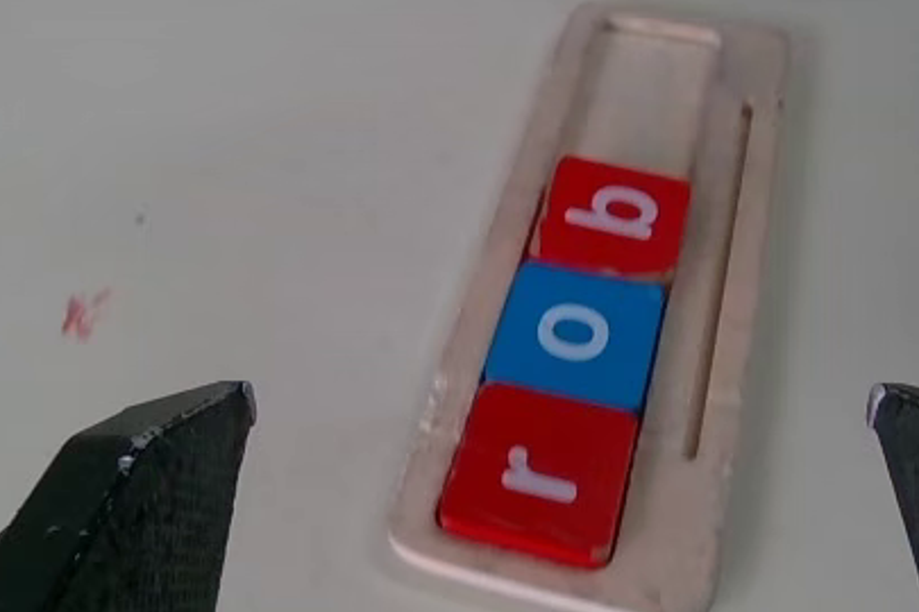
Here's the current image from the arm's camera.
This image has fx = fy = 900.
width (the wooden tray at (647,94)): 5.9 cm
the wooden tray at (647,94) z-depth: 22.7 cm
